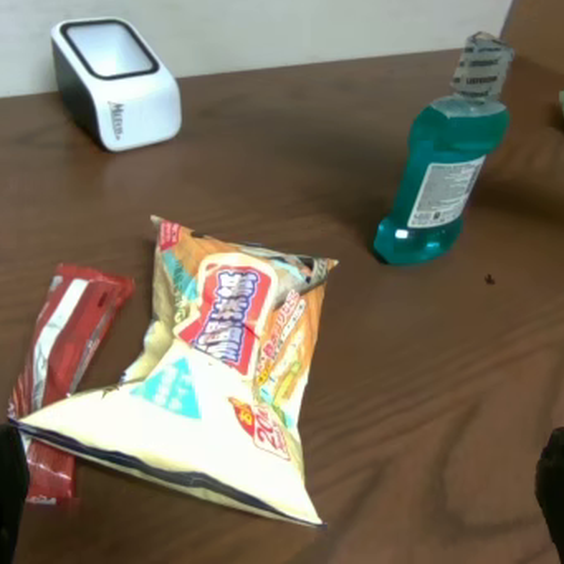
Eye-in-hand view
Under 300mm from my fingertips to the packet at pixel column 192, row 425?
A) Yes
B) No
A) Yes
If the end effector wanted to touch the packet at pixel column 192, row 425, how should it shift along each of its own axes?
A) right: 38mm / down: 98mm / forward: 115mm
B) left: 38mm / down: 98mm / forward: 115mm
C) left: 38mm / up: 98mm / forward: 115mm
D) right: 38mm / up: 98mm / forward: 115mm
B) left: 38mm / down: 98mm / forward: 115mm
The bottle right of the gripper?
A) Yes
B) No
A) Yes
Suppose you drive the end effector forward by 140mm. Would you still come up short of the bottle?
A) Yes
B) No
A) Yes
